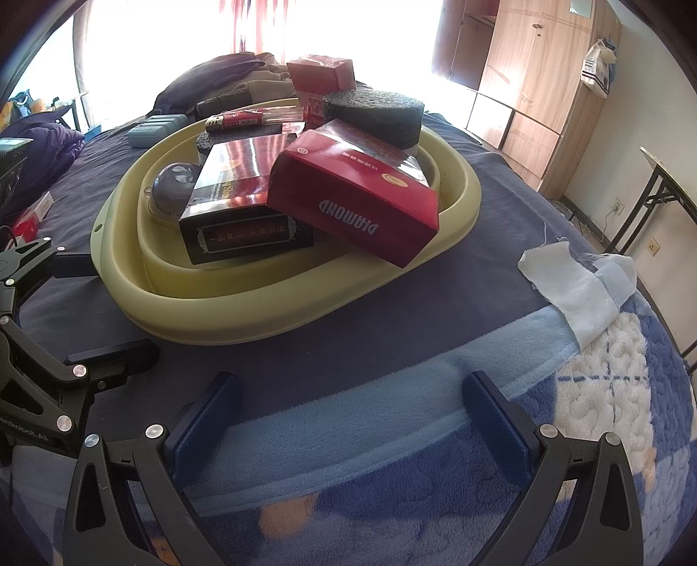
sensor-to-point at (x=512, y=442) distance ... 72 millimetres
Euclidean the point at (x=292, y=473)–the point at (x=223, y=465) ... 31 millimetres
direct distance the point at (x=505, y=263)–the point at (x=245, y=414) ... 197 millimetres
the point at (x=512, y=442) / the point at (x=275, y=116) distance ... 243 millimetres
